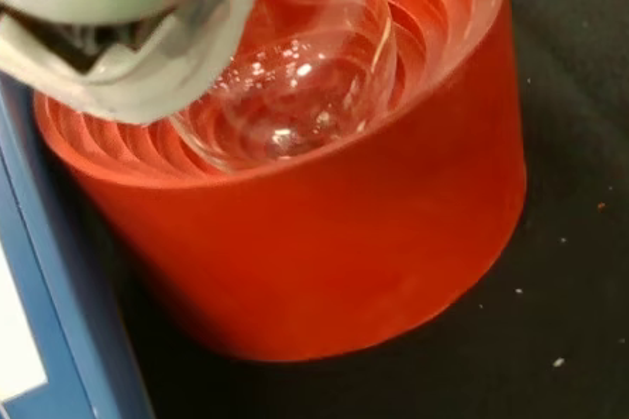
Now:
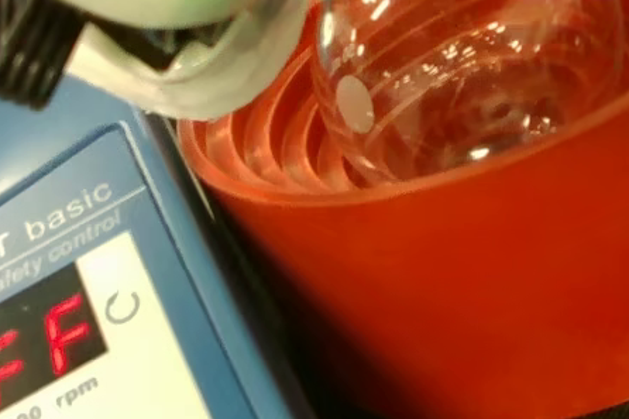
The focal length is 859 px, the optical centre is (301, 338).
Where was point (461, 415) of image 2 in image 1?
[251, 347]
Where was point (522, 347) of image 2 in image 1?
[291, 302]
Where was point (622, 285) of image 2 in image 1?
[362, 264]
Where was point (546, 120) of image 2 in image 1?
[335, 121]
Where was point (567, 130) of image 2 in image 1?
[313, 155]
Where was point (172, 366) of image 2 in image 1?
[10, 302]
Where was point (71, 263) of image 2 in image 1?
out of view
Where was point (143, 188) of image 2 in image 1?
out of view
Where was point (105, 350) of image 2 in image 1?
out of view
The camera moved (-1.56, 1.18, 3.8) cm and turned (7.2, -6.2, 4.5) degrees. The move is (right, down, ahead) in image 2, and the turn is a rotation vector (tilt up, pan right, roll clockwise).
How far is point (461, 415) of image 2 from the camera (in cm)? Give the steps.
Same point in image 1: (251, 347)
Lens distortion: small
Without the rotation = (251, 347) rotated by (-7.2, 6.2, -4.5) degrees = (349, 456)
Shift in x = 349 - 461 = -112 px
Pixels from centre = 349 - 301 = 48 px
Depth = (focal length × move right - pixels from centre × move ahead) / shift = (859 × (-1.56) - 48 × 3.8) / (-112) = (-1340.04 - 182.4) / (-112) = -1522.44 / (-112) = 13.6 cm
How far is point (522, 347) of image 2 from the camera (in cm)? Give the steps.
Same point in image 1: (291, 302)
Lens distortion: small
Without the rotation = (291, 302) rotated by (-7.2, 6.2, -4.5) degrees = (386, 407)
Shift in x = 386 - 522 = -136 px
Pixels from centre = 386 - 301 = 85 px
Depth = (focal length × move right - pixels from centre × move ahead) / shift = (859 × (-1.56) - 85 × 3.8) / (-136) = (-1340.04 - 323) / (-136) = -1663.04 / (-136) = 12.2 cm
